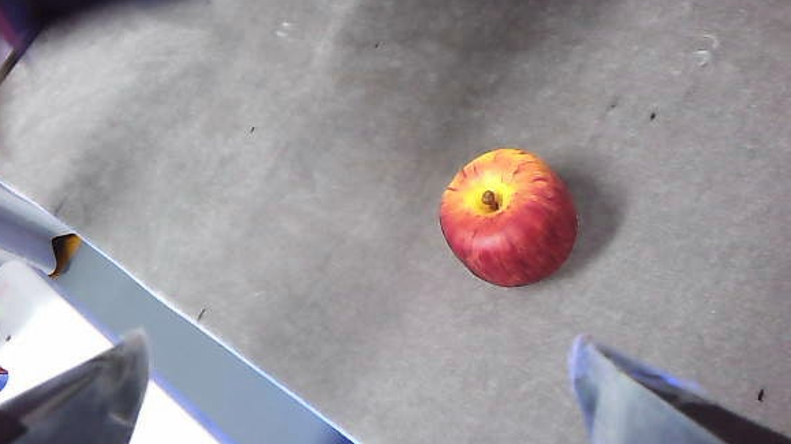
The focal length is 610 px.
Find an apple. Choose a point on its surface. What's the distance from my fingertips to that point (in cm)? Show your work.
Where the fingertips would meet: pixel (364, 353), depth ≈ 13.4 cm
Apple: pixel (507, 212), depth ≈ 31.4 cm
Forward = object depth − fingertip depth = 31.4 − 13.4 = 18.0 cm
Right of the fingertips ≈ 7.3 cm
Down from the fingertips ≈ -3.7 cm
Total distance = √(forward² + right² + down²) = √(18.0² + 7.3² + (-3.7)²) = 19.8 cm
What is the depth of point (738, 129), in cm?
34.6
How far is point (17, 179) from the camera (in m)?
0.63
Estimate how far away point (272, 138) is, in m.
0.50
